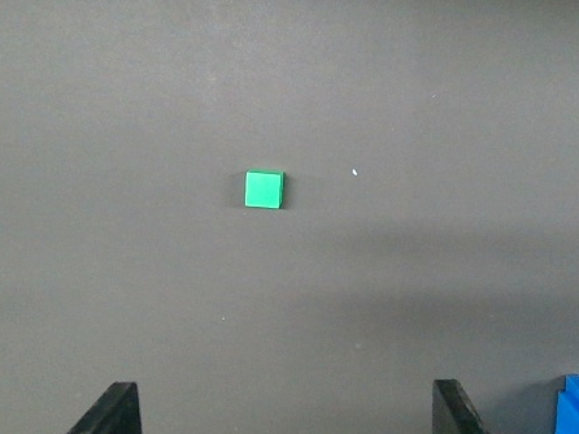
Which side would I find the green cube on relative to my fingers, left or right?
left
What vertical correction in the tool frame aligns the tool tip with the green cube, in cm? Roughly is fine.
up by 7 centimeters
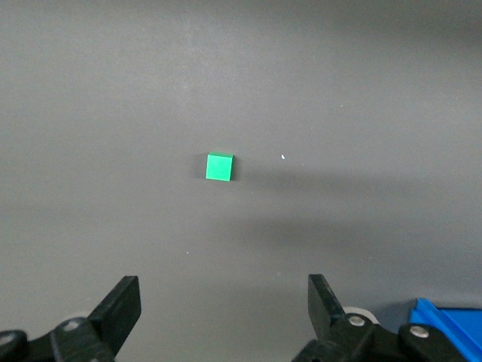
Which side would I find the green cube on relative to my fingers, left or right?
left
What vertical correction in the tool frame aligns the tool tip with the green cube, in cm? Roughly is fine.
up by 7 centimeters
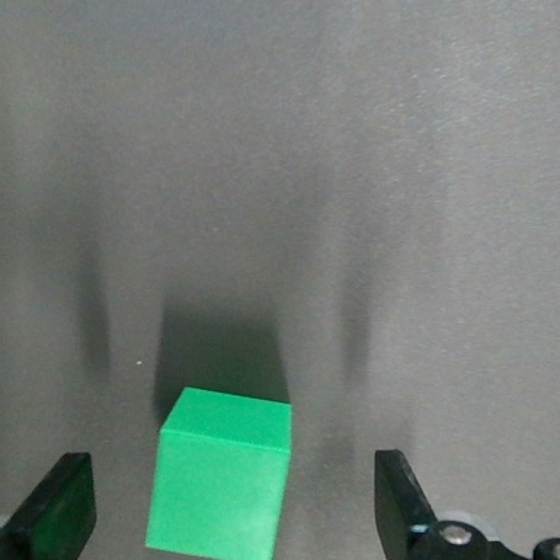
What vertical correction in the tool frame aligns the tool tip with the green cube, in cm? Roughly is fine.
up by 2 centimeters
